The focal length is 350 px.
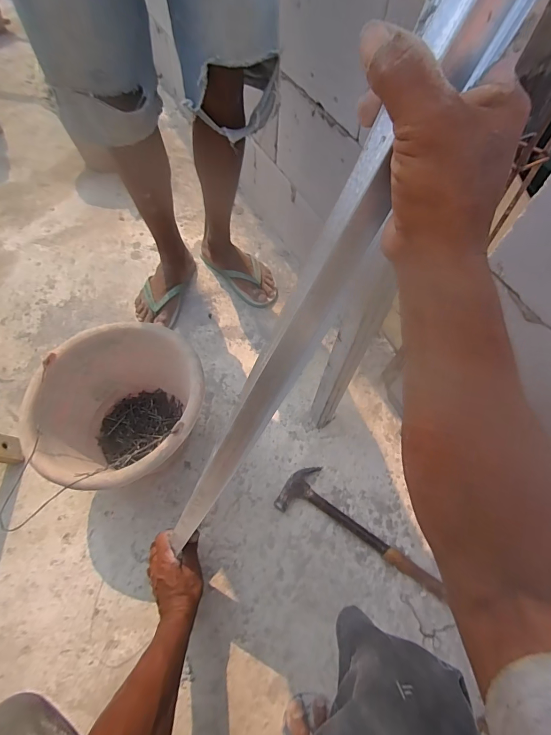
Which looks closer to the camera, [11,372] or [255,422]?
[255,422]

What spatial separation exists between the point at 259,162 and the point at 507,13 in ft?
3.193

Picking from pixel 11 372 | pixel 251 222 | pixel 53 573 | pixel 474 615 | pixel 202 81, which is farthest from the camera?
pixel 251 222

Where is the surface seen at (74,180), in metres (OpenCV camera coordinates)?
(-0.672, -0.623, 1.176)

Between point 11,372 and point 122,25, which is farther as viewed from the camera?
point 11,372

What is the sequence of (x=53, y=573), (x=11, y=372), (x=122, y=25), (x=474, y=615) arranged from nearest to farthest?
(x=474, y=615)
(x=122, y=25)
(x=53, y=573)
(x=11, y=372)

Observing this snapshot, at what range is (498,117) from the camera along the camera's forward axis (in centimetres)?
16.7

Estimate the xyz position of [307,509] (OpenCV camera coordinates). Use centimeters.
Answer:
(6.2, 27.8, 68.8)

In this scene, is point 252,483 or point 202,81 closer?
point 202,81

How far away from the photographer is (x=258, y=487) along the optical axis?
0.704m

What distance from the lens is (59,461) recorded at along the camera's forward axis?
21.86 inches

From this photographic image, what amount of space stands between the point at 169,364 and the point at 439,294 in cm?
63.2

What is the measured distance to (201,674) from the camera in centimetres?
55.8

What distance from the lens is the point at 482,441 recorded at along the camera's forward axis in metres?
0.195

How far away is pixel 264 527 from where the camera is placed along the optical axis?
669 millimetres

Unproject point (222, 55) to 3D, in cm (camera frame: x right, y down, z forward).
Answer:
(-8.0, -46.9, 52.8)

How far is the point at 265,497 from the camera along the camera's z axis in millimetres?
694

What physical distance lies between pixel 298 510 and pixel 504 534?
0.529 meters

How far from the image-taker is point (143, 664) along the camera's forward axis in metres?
0.418

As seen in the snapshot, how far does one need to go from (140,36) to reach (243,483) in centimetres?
76.2

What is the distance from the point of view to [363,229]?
0.228 m

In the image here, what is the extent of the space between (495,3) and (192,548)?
62.6cm

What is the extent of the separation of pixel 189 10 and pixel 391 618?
100.3 centimetres
